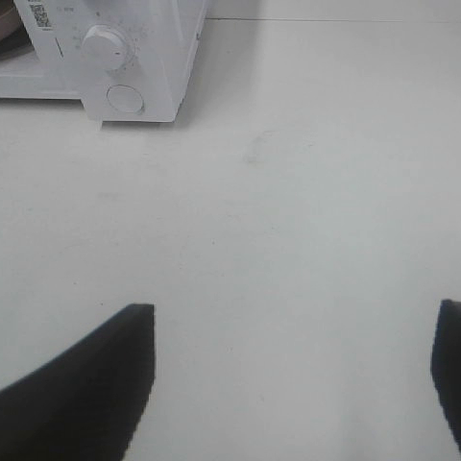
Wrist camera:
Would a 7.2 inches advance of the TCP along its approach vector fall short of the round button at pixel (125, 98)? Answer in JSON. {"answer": true}
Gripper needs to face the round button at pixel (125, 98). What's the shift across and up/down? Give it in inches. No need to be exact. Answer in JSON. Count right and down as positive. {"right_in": -6, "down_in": 0}
